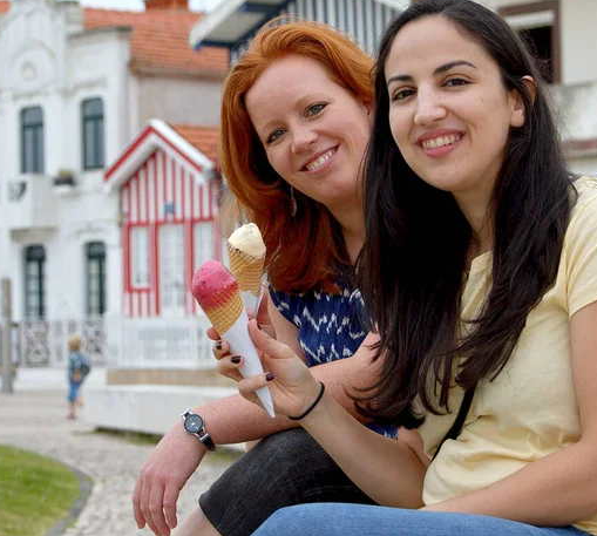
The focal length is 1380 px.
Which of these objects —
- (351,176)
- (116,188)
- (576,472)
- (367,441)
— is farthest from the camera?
(116,188)

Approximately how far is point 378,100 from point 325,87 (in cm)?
56

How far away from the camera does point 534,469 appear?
2.24 meters

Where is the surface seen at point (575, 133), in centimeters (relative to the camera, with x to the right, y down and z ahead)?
(382, -186, 1905)

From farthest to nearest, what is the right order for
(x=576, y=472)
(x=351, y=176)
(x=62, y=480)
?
(x=62, y=480) → (x=351, y=176) → (x=576, y=472)

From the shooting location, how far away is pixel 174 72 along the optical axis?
29.8m

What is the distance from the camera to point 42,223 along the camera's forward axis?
3058 centimetres

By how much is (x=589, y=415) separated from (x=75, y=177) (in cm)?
2855

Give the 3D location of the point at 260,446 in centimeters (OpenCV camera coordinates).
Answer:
(-8, 38, 291)

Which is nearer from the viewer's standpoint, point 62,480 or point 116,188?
point 62,480

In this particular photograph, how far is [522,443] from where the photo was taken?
2.33 metres

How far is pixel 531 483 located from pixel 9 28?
100ft

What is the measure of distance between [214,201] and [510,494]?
23942 mm

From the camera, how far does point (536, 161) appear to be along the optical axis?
244 centimetres

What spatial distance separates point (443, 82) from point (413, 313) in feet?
1.46

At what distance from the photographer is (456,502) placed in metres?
2.29

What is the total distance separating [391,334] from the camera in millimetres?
2654

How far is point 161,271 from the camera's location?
2717 centimetres

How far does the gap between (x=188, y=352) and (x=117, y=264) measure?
10743mm

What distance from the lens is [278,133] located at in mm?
3241

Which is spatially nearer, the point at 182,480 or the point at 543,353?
the point at 543,353

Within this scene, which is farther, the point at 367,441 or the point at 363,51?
the point at 363,51

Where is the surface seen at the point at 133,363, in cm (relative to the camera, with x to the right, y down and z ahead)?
(-233, 134, 1930)
